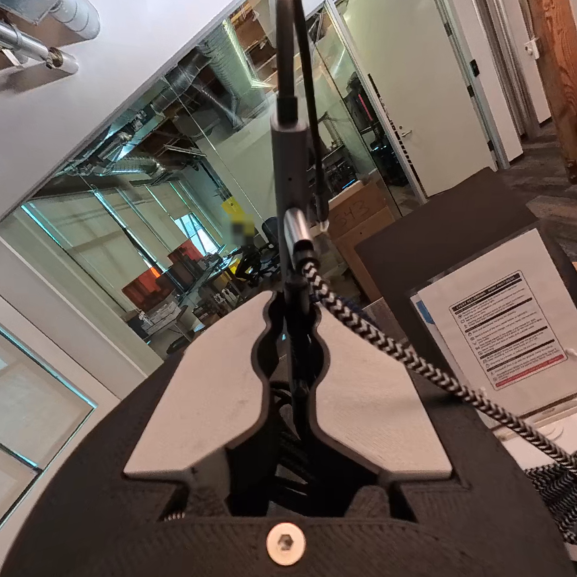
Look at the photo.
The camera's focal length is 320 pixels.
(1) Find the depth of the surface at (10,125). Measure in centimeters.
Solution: around 252.3 cm
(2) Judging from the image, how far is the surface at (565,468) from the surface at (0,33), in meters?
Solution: around 2.629 m
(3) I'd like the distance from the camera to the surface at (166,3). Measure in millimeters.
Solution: around 2282 mm
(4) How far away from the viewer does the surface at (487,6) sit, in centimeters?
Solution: around 380.1 cm
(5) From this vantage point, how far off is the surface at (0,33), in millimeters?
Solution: around 1788 mm
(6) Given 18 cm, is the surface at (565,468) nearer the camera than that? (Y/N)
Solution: Y
